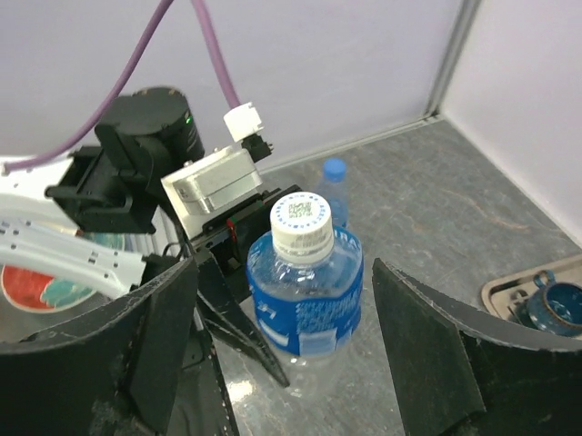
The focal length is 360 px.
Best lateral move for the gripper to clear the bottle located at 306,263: left.
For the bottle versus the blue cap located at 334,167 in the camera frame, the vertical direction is down.
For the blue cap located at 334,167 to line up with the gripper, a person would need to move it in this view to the left.
